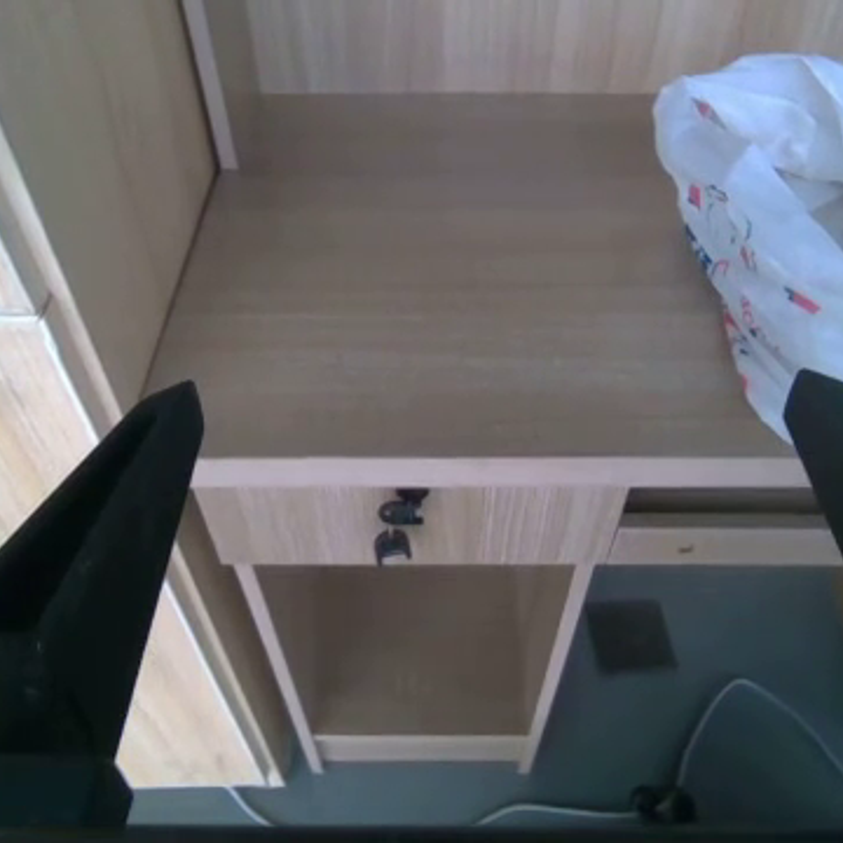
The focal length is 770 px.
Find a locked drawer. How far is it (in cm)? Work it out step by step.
Location: (495, 525)
Edges: (209, 525), (614, 525)
Size in pixels = 614 - 209 = 405 px
Actual size ≈ 28.5 cm
Depth = focal length × actual size / size in pixels = 770 × 28.5 / 405 = 54.2 cm
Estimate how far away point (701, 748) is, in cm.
102.2
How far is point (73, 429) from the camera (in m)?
0.441
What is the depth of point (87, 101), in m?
0.410
